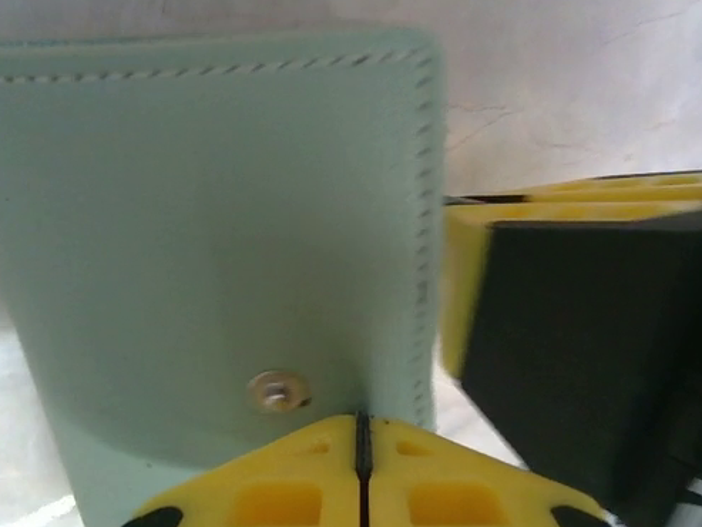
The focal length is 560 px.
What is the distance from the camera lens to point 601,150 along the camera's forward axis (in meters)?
0.189

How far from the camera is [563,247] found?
9.3 cm

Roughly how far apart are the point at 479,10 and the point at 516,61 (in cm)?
2.1

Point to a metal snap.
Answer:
[279, 390]

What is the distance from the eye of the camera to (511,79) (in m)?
0.151

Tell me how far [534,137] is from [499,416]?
91mm

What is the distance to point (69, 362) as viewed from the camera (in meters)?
0.104

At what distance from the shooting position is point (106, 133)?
8.4cm

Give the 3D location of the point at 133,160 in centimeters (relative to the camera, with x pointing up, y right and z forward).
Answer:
(1.6, -3.4, 8.6)

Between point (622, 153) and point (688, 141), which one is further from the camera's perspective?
point (688, 141)

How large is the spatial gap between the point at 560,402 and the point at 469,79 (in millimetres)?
84

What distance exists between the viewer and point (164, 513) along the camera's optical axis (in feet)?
0.205

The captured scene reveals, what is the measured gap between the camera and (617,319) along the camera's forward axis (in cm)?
8.9

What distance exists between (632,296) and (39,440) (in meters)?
0.116

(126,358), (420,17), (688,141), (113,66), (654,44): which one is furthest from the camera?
(688,141)

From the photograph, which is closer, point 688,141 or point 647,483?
point 647,483

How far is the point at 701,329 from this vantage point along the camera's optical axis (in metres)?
0.086

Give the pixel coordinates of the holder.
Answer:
(198, 235)

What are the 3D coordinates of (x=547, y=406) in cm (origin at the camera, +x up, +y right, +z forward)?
(-2.6, 3.6, 10.3)
